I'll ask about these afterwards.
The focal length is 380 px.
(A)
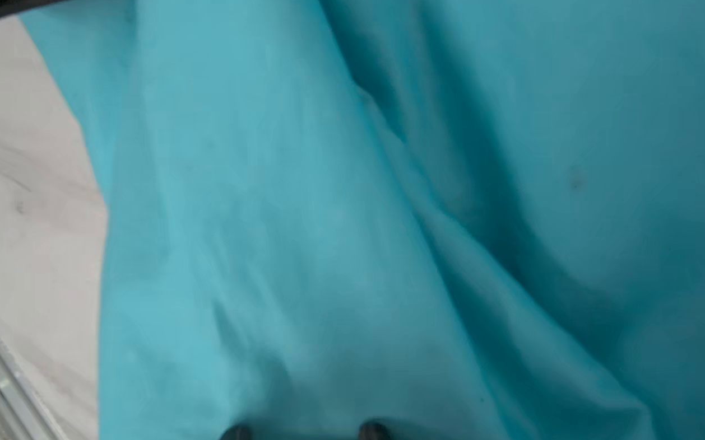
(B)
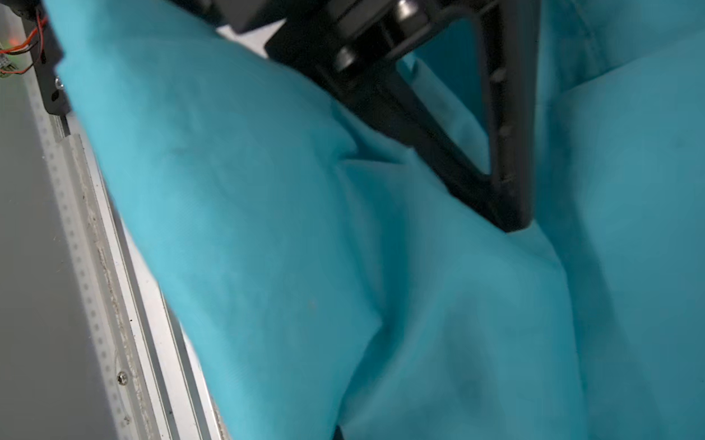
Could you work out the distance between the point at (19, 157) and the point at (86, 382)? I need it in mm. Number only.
195

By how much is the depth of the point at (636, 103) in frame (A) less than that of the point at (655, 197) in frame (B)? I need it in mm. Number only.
34

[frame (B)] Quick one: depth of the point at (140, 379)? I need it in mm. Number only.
263

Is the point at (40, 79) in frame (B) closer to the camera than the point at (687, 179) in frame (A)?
no

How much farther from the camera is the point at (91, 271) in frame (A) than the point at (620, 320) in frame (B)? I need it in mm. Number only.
52

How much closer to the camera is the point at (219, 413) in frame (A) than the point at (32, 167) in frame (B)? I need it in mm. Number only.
201

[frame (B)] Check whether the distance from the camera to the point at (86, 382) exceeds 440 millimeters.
no

